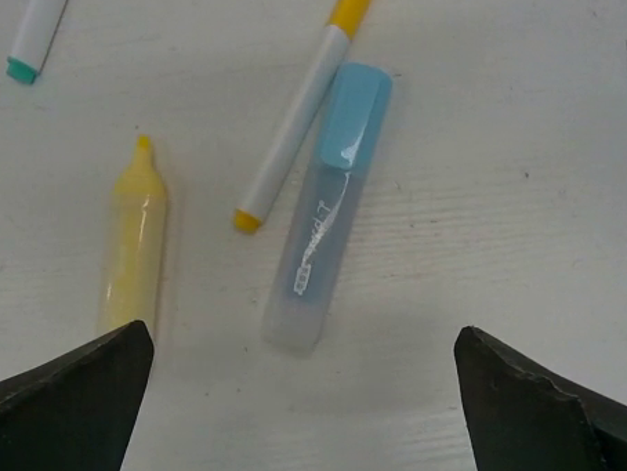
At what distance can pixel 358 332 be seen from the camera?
0.224 metres

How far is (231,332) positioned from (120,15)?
149 millimetres

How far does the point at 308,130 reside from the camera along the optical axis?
0.772 feet

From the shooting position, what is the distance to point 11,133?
0.247 metres

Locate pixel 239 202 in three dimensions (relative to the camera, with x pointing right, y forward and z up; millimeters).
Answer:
(-31, 228, 13)

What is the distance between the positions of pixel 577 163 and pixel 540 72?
4.2 centimetres

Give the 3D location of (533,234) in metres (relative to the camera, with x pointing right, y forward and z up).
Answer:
(0.092, 0.223, 0.000)

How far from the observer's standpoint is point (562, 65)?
23.0cm

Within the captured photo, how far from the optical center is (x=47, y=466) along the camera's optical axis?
0.093 m

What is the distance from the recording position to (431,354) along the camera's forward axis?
0.221 metres

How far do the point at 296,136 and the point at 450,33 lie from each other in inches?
3.13

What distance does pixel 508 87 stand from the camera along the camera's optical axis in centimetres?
23.1

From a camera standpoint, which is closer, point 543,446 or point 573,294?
point 543,446

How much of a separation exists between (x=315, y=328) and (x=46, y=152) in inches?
5.63

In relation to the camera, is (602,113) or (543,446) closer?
(543,446)

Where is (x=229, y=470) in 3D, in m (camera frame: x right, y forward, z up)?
(-0.035, 0.222, -0.099)

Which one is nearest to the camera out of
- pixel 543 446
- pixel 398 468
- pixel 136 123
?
pixel 543 446

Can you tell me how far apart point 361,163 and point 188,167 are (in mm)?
75

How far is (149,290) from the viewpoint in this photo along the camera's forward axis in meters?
0.224

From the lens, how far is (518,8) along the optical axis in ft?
0.770

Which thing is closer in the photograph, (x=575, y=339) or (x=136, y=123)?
(x=575, y=339)

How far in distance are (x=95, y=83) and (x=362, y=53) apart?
0.118 m

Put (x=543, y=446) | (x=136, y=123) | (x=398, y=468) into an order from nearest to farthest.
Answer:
(x=543, y=446)
(x=398, y=468)
(x=136, y=123)
